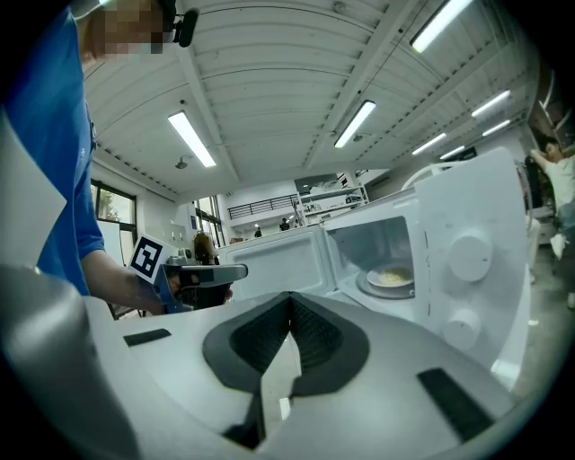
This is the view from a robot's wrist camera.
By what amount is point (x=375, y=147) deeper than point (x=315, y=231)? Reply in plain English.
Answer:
The camera's distance to point (x=375, y=147) is greater than its distance to point (x=315, y=231) by 261 centimeters.
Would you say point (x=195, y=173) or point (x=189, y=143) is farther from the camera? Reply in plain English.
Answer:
Seen from the camera, of point (x=195, y=173) and point (x=189, y=143) the further one is point (x=195, y=173).
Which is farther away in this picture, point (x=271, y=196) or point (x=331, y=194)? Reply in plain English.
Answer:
Out of point (x=271, y=196) and point (x=331, y=194), the one further from the camera is point (x=271, y=196).
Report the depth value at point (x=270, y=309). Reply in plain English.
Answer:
In camera coordinates, point (x=270, y=309) has a depth of 8 centimeters.
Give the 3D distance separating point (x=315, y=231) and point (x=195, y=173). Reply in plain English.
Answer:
As the crow flies, point (x=315, y=231) to point (x=195, y=173) is 320 centimeters.
